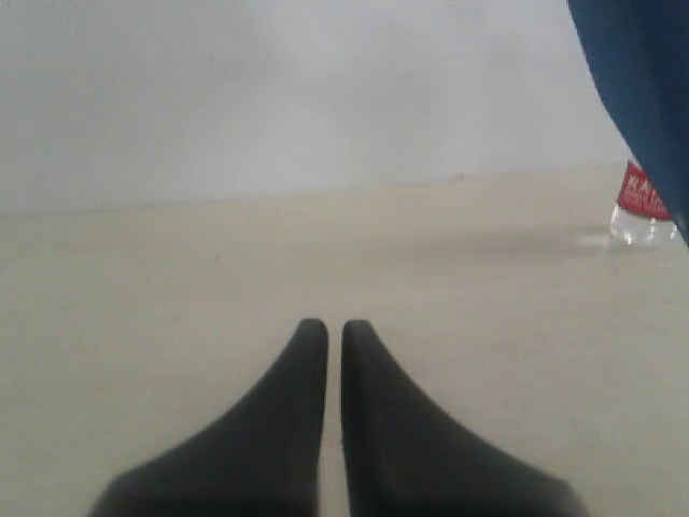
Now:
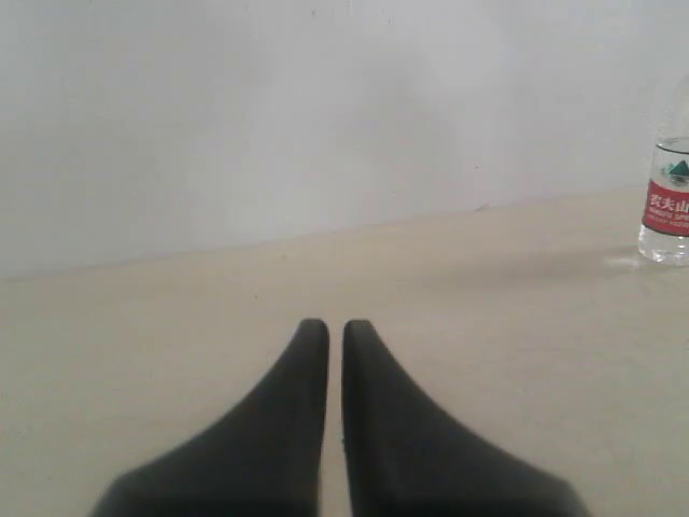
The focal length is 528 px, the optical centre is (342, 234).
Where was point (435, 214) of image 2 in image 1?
[413, 183]
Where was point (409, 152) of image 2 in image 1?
[391, 117]
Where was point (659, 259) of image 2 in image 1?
[630, 241]
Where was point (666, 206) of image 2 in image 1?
[643, 189]
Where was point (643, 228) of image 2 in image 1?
[617, 210]
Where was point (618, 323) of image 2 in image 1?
[586, 303]
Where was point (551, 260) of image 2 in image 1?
[525, 236]
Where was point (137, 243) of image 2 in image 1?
[102, 196]
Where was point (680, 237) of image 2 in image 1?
[652, 221]
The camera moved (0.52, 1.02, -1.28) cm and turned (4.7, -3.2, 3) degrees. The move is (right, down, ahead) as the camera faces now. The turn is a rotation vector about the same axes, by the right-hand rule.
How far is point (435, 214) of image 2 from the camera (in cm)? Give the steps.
Same point in image 1: (413, 183)
Lens distortion: small
Without the rotation = (413, 183) rotated by (-4.7, 3.2, -3) degrees = (441, 222)
Parallax in y = 222 - 214 = 8 px, too small to triangulate
Depth by eye ≈ 72.4 cm
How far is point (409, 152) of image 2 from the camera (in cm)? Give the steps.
Same point in image 1: (391, 117)
Lens distortion: small
Without the rotation = (391, 117) rotated by (-4.7, 3.2, -3) degrees = (415, 158)
Parallax in x = 415 - 409 = 6 px, too small to triangulate
Depth by eye ≈ 68.1 cm
